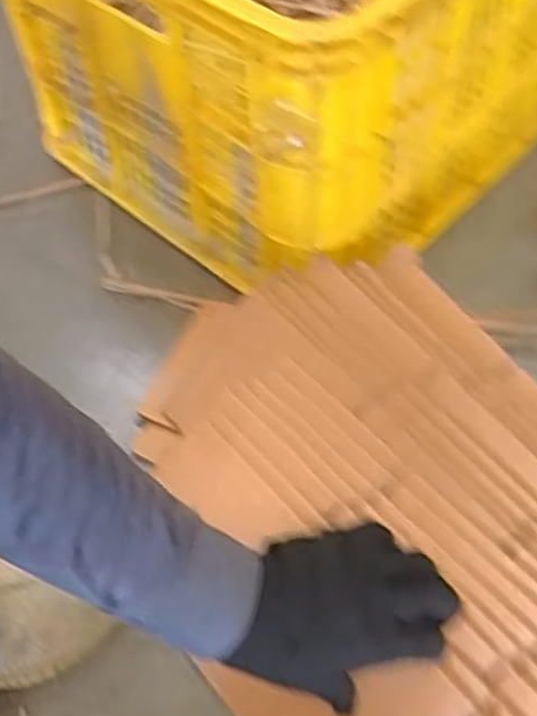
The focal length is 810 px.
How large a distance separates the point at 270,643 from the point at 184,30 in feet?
1.302

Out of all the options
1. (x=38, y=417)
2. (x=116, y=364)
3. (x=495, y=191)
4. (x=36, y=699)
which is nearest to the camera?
(x=38, y=417)

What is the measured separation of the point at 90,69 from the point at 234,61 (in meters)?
0.222

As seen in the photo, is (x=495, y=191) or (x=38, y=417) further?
(x=495, y=191)

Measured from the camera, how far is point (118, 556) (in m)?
0.407

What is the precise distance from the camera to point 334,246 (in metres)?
0.640

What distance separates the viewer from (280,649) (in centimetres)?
45.3

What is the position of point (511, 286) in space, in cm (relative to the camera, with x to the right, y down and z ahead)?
(22.2, -6.7, 74.9)

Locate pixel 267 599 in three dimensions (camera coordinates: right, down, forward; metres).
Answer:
(-0.001, 0.132, 0.452)

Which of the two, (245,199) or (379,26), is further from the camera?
(245,199)

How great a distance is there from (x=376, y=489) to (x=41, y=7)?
18.84 inches

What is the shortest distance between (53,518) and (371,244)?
404 mm

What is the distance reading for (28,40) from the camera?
0.724 meters

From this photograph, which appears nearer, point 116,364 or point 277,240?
point 277,240

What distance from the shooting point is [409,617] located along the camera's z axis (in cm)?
46.1

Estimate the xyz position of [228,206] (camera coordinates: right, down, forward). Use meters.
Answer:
(-0.034, -0.128, 0.676)

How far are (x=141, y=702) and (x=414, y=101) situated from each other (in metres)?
0.472

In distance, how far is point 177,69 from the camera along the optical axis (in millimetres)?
597

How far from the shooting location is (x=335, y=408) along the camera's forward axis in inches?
23.41

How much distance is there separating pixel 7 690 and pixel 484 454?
14.34 inches

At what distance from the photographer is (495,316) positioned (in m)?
0.730

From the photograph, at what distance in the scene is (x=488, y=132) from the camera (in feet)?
2.489

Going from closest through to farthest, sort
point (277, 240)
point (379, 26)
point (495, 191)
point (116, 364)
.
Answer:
point (379, 26), point (277, 240), point (116, 364), point (495, 191)
